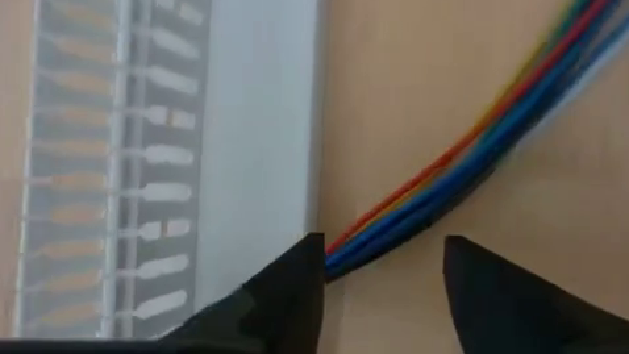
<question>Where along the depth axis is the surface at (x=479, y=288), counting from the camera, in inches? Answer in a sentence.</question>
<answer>The camera is separated from the surface at (x=479, y=288) by 3.2 inches.</answer>
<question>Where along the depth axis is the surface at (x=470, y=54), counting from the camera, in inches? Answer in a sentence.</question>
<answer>The camera is separated from the surface at (x=470, y=54) by 5.4 inches.</answer>
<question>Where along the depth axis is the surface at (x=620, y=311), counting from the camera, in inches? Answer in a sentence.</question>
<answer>The camera is separated from the surface at (x=620, y=311) by 4.6 inches.</answer>
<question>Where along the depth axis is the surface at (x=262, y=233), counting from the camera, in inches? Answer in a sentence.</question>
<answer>The camera is separated from the surface at (x=262, y=233) by 6.5 inches.</answer>
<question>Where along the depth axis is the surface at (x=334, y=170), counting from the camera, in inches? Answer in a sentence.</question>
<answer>The camera is separated from the surface at (x=334, y=170) by 6.3 inches.</answer>
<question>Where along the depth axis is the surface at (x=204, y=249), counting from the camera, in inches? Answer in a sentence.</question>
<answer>The camera is separated from the surface at (x=204, y=249) by 6.9 inches.</answer>
